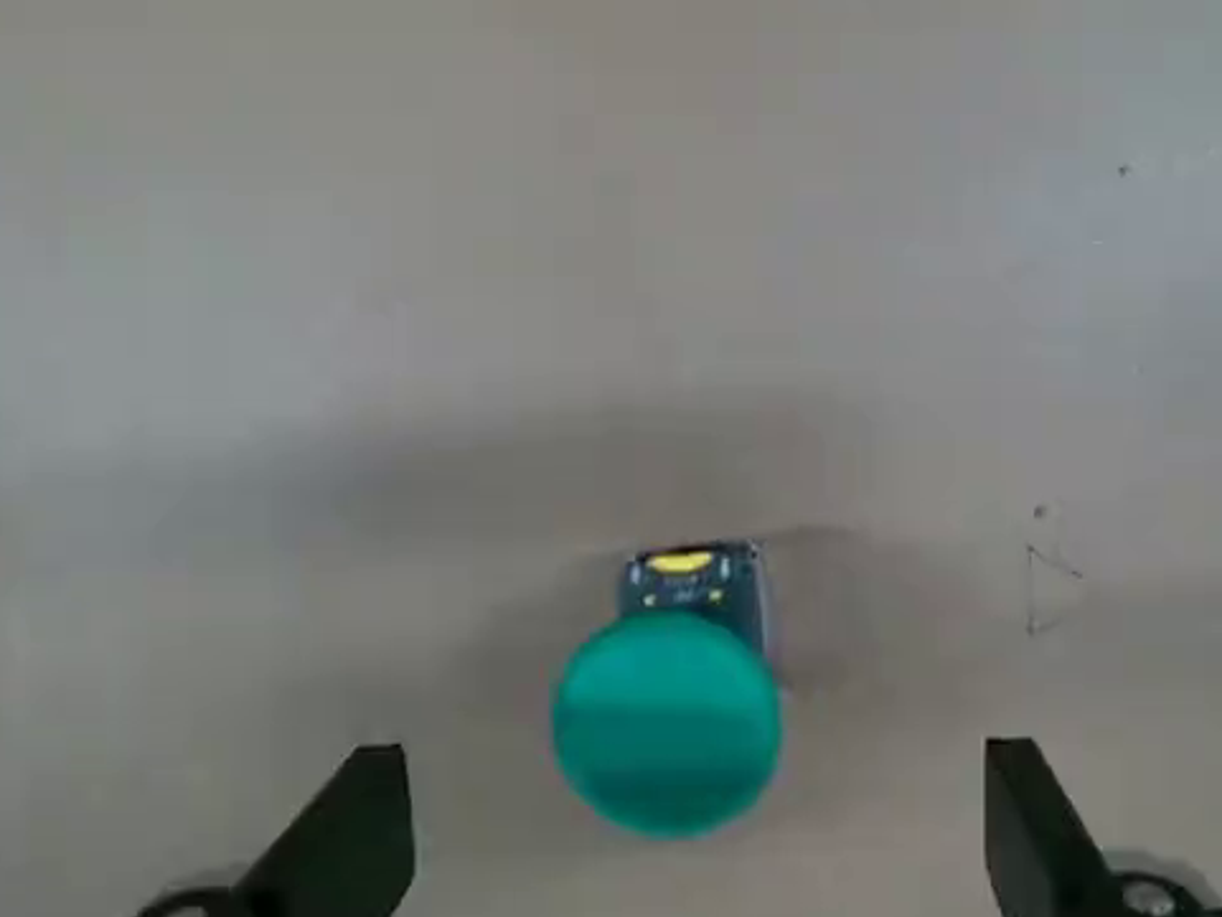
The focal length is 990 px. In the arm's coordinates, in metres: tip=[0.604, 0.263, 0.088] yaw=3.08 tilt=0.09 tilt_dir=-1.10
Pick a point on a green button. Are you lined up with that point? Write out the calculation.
Green button: at (666, 720)
Where the gripper would land: (712, 727)
Offset right in the picture: about -0.008 m
Offset up in the picture: about 0.001 m
Picture right, in the arm's axes = (cos(yaw), sin(yaw)) = (cos(3.08), sin(3.08)) = (-0.998, 0.062)
Picture up, in the arm's axes = (-sin(yaw), cos(yaw)) = (-0.062, -0.998)
Move = offset right * picture right + offset up * picture up = -0.008 * (-0.998, 0.062) + 0.001 * (-0.062, -0.998) = (0.008, -0.001) m
Goal = tip + move = (0.604, 0.263) + (0.008, -0.001) = (0.612, 0.262) m
Distance to move = sqrt(0.008^2 + (-0.001)^2) = 0.008 m
Lined up (within 0.02 m)? 0.008 < 0.02, so yes
